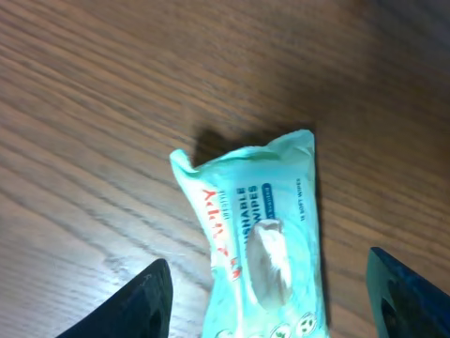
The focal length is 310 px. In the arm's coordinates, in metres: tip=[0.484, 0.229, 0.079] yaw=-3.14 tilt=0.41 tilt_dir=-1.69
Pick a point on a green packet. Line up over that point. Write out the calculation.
Green packet: at (248, 191)
Where the gripper would land: (254, 241)
Offset right in the picture ≈ -0.003 m
Offset up in the picture ≈ 0.023 m
Picture right, in the arm's axes = (cos(yaw), sin(yaw)) = (cos(-3.14), sin(-3.14)) = (-1.000, -0.002)
Picture up, in the arm's axes = (-sin(yaw), cos(yaw)) = (0.002, -1.000)
Move = offset right × picture right + offset up × picture up = -0.003 × (-1.000, -0.002) + 0.023 × (0.002, -1.000) = (0.003, -0.023) m
New position = tip + move = (0.484, 0.229) + (0.003, -0.023) = (0.487, 0.206) m
Distance to move = √(0.003² + (-0.023)²) = 0.023 m
Lined up already (within 0.02 m)? 0.023 ≥ 0.02, so no
